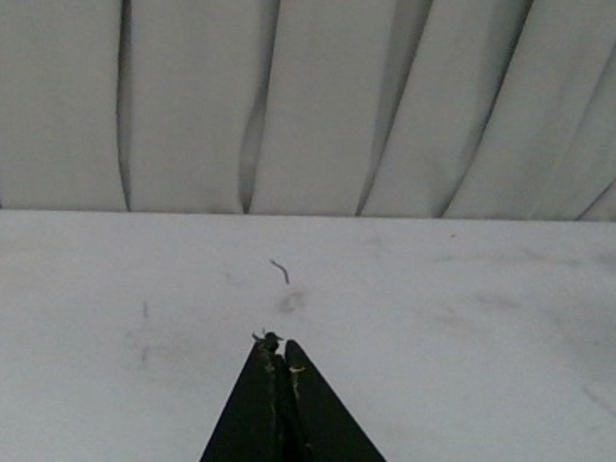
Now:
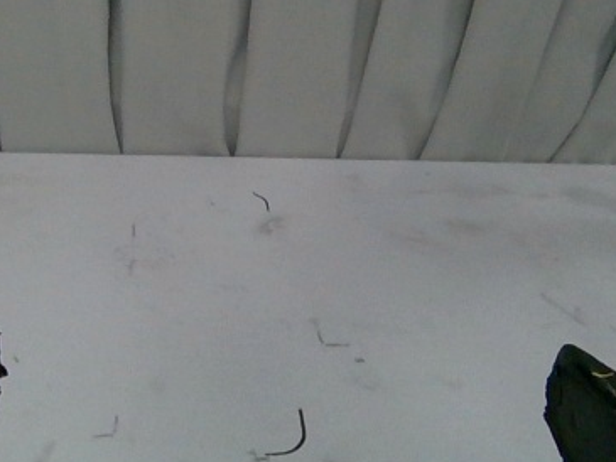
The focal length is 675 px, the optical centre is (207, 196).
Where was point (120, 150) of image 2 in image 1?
[128, 208]
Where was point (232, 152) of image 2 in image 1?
[246, 209]
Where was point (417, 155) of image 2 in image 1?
[441, 214]
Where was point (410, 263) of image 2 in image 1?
[442, 349]
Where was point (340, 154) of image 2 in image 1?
[360, 211]
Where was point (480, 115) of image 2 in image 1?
[510, 175]
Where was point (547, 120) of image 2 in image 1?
[581, 180]
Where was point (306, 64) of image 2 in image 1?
[329, 125]
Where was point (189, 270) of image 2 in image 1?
[207, 360]
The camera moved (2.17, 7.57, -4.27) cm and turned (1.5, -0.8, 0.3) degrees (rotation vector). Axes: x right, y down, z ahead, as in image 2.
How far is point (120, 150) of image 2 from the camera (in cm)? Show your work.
Match in image 1: (128, 208)
Lens distortion: small
Corrected for the turn = (128, 208) rotated by (-1.5, 0.8, -0.3) degrees = (138, 226)
Disparity in y = 226 - 150 = 76 px
Pixels from centre = 226 - 196 = 30 px
Depth = (focal length * move down - pixels from centre * move ahead) / disparity = (675 * 7.57 - 30 * (-4.27)) / 76 = (5109.75 - (-128.1)) / 76 = 5237.85 / 76 = 68.9 cm
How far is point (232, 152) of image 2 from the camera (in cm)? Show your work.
Match in image 1: (246, 209)
Lens distortion: small
Corrected for the turn = (246, 209) rotated by (-1.5, 0.8, -0.3) degrees = (256, 226)
Disparity in y = 226 - 152 = 74 px
Pixels from centre = 226 - 196 = 30 px
Depth = (focal length * move down - pixels from centre * move ahead) / disparity = (675 * 7.57 - 30 * (-4.27)) / 74 = (5109.75 - (-128.1)) / 74 = 5237.85 / 74 = 70.8 cm
